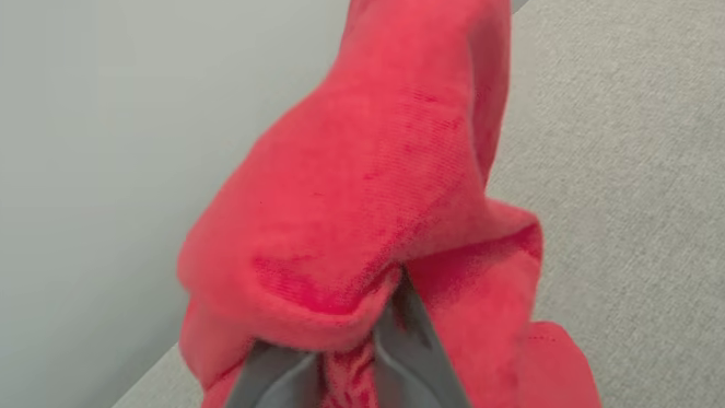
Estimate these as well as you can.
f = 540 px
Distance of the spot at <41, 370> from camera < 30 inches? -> Yes.
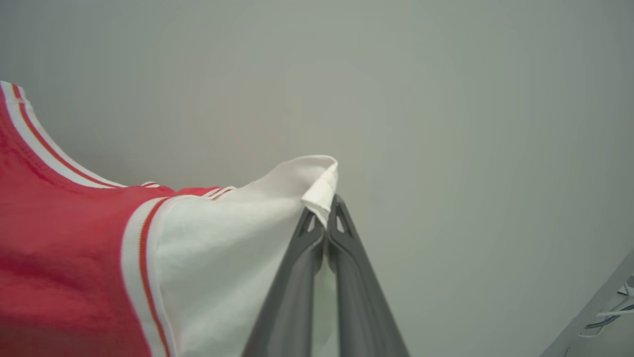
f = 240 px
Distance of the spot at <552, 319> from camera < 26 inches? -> Yes.
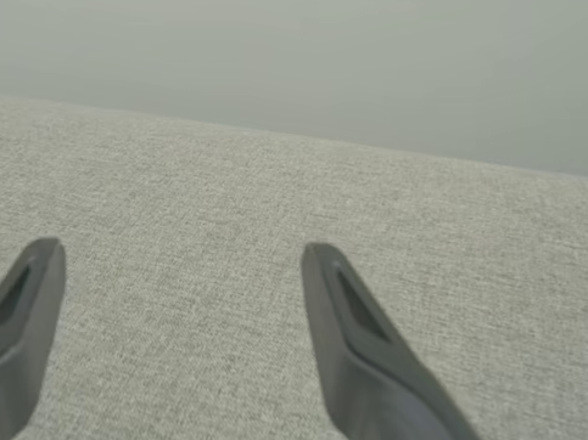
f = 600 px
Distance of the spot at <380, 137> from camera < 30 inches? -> Yes.
